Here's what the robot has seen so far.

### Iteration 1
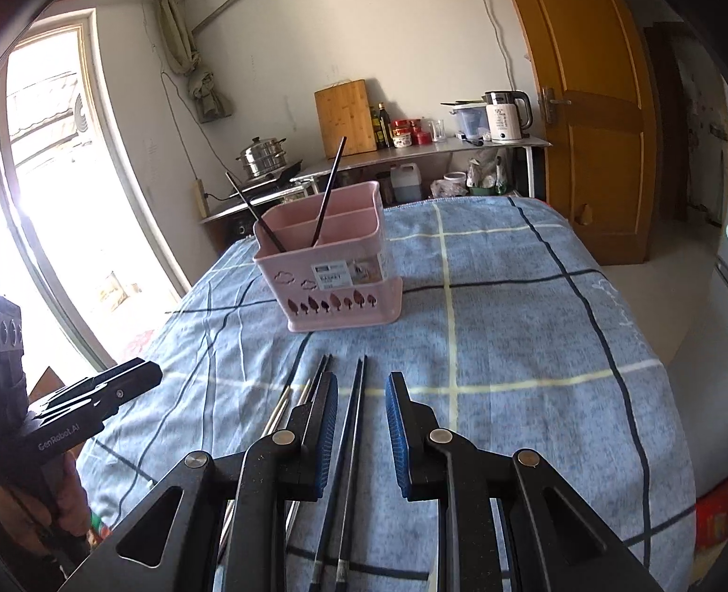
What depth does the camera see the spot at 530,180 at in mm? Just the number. 1065
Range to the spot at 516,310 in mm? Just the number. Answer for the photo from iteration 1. 287
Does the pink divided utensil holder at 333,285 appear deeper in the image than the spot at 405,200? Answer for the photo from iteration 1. No.

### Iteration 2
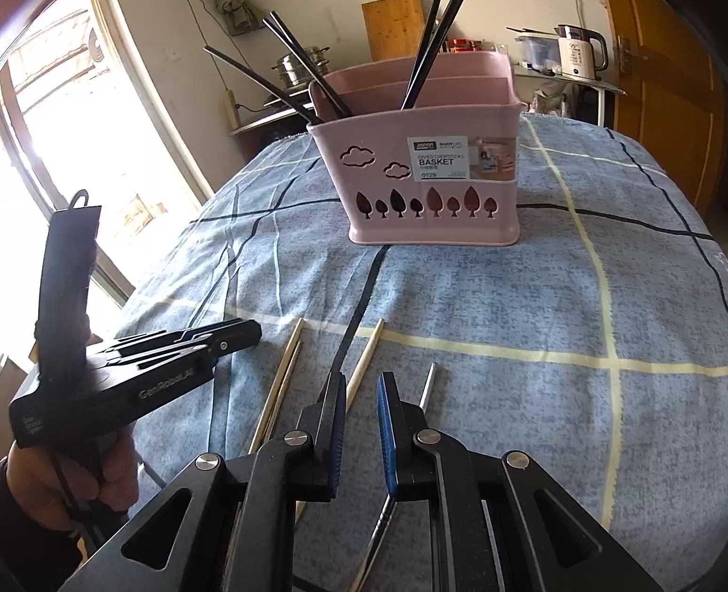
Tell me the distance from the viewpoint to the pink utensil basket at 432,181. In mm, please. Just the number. 188
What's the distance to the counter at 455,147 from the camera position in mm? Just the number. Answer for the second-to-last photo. 1122

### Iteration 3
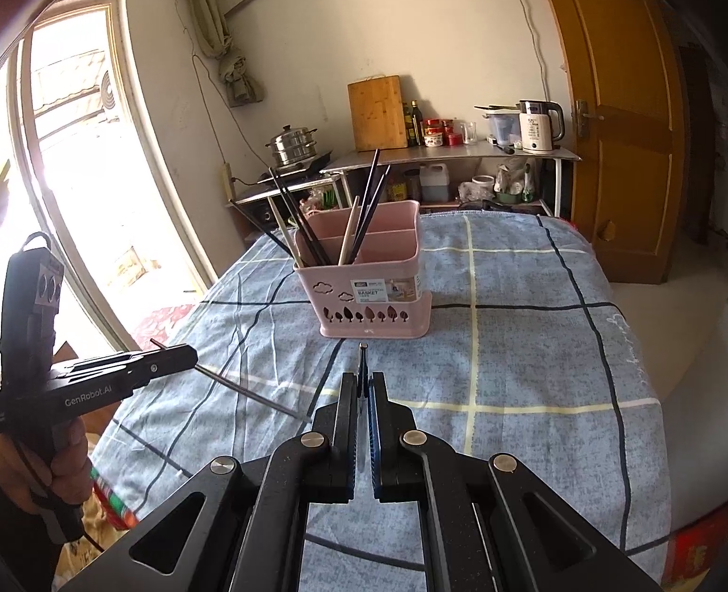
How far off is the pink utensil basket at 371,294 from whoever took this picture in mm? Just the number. 333
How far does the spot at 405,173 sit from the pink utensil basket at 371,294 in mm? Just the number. 1402
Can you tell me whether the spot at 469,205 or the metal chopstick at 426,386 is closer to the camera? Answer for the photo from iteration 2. metal chopstick at 426,386

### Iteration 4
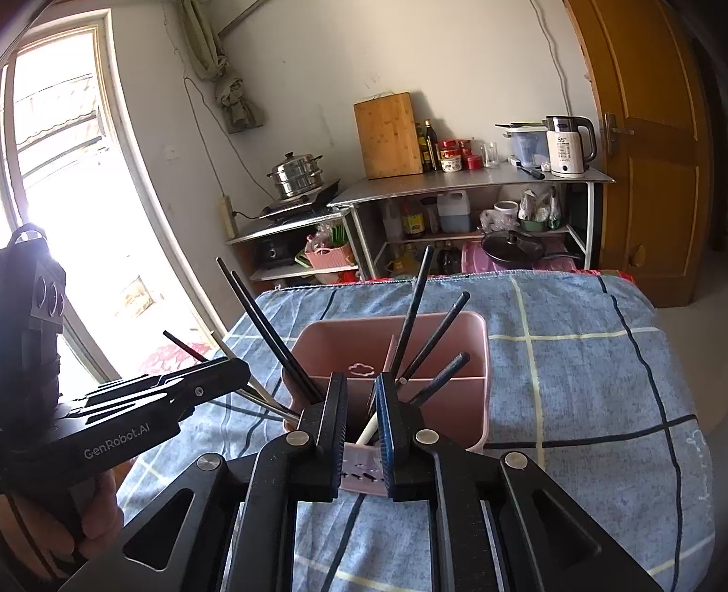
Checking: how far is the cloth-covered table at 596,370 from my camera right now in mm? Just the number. 251
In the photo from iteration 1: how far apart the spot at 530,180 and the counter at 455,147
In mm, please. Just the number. 369
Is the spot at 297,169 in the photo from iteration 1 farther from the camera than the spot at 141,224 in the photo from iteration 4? Yes.
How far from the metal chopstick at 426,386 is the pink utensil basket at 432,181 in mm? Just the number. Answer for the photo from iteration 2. 135
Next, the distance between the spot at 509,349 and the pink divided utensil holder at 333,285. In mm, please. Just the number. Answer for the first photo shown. 195
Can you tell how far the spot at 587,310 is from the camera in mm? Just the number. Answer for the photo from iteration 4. 332
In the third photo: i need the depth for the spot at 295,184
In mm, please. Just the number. 1353
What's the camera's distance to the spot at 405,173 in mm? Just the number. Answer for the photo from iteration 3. 1531
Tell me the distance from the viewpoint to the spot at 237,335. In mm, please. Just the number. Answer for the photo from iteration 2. 178
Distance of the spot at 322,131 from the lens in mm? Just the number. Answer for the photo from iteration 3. 1597
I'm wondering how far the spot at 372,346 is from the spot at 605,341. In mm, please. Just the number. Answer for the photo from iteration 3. 298
